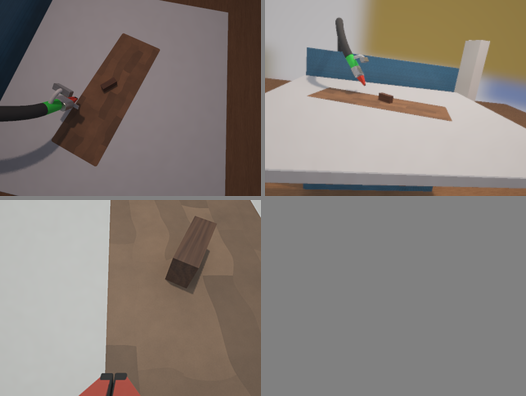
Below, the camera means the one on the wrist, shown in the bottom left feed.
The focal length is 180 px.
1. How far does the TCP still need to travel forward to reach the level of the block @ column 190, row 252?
I'd say 7.5 centimetres.
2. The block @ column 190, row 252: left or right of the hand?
Right, I think.
